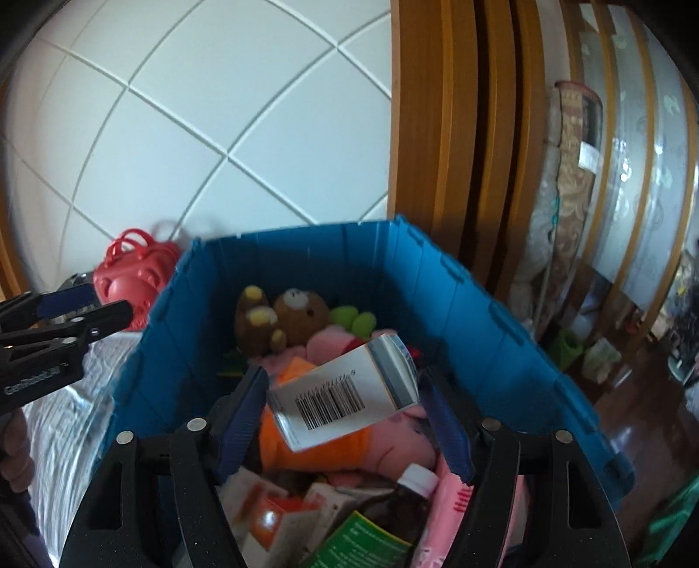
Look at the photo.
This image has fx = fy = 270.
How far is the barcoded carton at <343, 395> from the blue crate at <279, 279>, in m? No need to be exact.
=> roughly 0.44 m
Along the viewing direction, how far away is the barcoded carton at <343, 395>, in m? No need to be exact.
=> roughly 0.11 m
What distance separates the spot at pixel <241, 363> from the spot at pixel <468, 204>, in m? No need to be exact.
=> roughly 0.70 m
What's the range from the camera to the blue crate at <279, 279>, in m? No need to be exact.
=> roughly 0.52 m
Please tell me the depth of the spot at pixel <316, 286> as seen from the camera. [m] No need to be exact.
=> roughly 0.55 m
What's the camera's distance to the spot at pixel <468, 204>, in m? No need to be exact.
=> roughly 0.68 m
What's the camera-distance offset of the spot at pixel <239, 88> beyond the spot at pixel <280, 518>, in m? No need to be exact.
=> roughly 0.36 m
